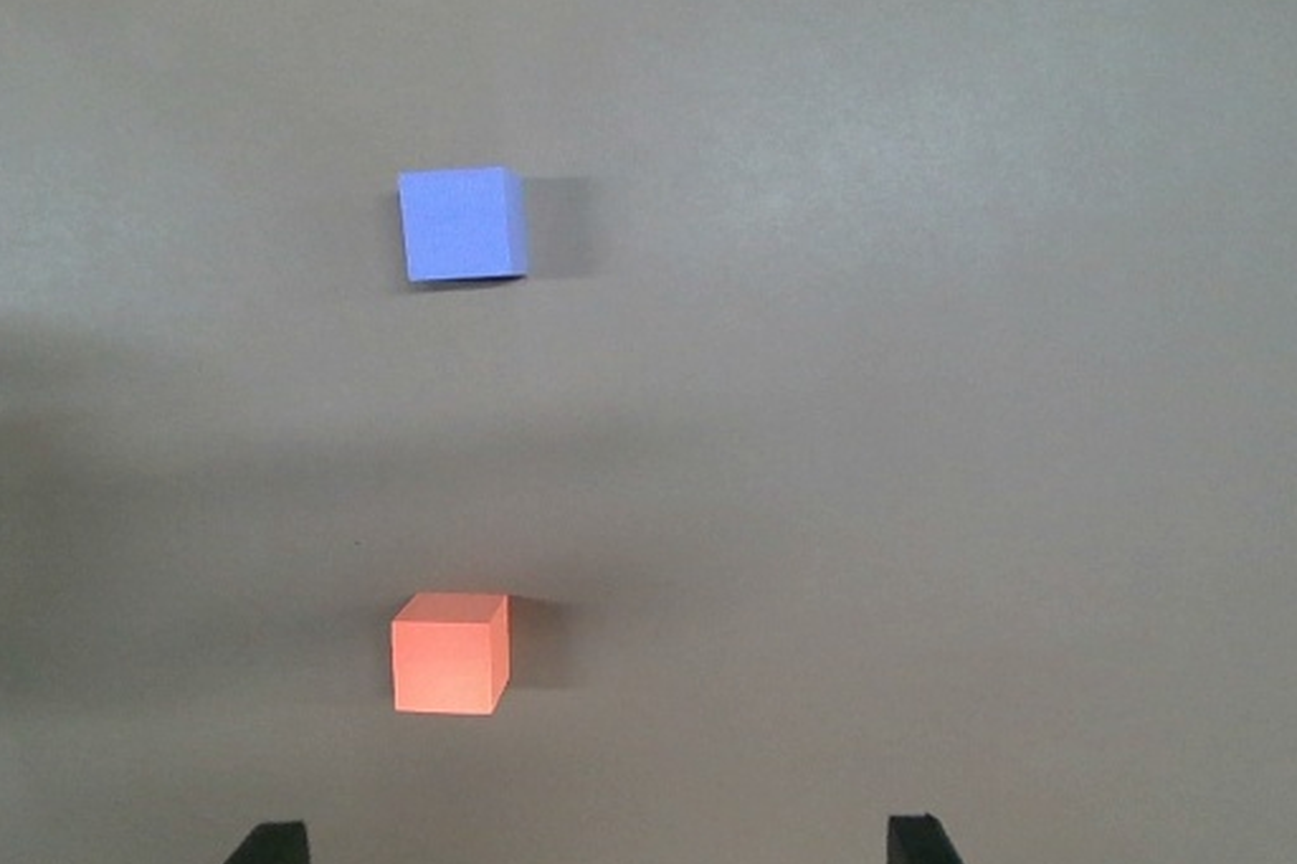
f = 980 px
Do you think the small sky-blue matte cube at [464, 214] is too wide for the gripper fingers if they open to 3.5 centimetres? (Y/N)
Y
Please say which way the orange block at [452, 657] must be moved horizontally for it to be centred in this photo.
right
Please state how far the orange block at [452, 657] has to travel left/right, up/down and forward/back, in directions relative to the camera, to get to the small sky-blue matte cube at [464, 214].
1.9 centimetres to the right / 25.8 centimetres up / 5.5 centimetres back
